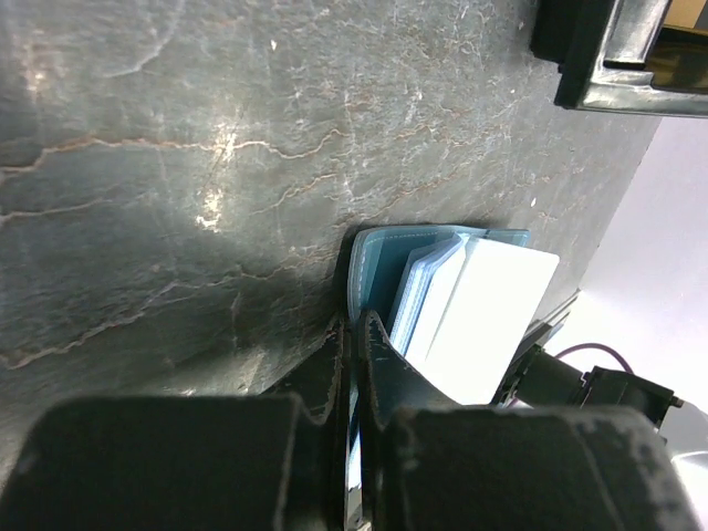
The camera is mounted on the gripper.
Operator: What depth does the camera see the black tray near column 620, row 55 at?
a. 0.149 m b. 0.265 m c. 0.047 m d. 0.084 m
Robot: a
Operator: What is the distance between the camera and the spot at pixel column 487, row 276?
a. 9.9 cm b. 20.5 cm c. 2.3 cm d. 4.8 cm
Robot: b
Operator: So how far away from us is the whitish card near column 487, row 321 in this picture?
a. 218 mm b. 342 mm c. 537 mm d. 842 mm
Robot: a
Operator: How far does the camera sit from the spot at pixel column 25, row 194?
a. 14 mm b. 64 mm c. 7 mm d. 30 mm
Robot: b
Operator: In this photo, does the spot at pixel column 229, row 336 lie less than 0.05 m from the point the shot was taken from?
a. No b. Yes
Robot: a
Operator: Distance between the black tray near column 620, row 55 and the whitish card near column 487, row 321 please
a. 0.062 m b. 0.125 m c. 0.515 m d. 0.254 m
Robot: b
